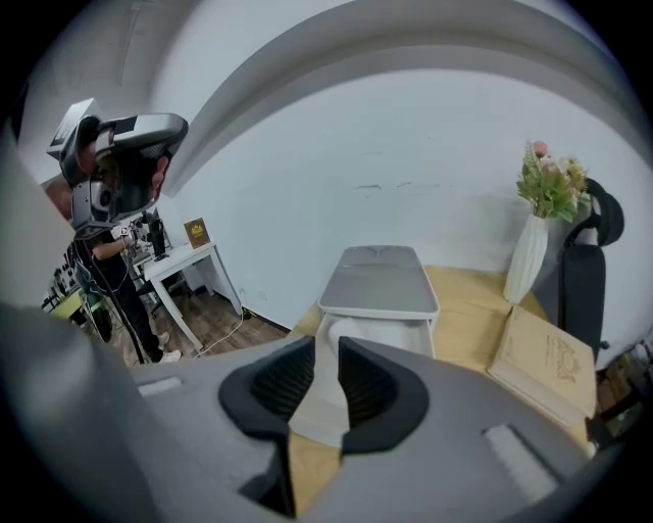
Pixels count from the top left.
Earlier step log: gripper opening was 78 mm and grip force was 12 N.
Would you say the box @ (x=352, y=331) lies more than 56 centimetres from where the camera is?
Nope
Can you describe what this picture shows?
A fisheye view past a gripper's two black fingers shows a wooden tabletop with a white and grey container, a thick cream book-like item and a white vase of flowers, with a person standing by a white table in the background.
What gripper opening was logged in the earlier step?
78 mm
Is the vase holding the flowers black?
No, the vase is white.
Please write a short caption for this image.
A robot gripper faces a white and grey container on a wooden table beside a vase of flowers.
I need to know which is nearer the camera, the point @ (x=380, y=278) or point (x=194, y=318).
The point @ (x=380, y=278)
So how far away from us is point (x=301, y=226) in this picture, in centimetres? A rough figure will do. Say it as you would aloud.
Sixty-five centimetres
